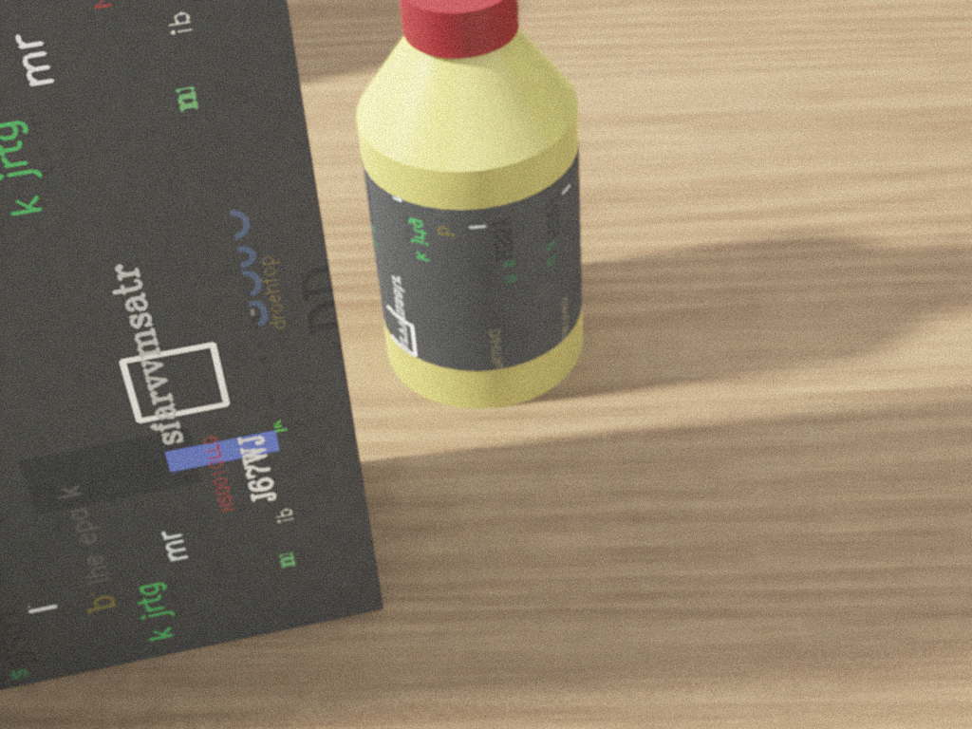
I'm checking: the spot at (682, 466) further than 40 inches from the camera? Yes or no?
No.
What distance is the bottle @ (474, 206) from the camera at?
About 16.1 inches.
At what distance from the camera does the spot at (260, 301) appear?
About 13.0 inches.
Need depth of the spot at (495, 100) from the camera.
About 15.8 inches.
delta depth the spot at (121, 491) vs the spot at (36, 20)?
About 3.1 inches.
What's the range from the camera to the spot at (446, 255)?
About 16.6 inches.
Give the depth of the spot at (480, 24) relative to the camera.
About 15.4 inches.
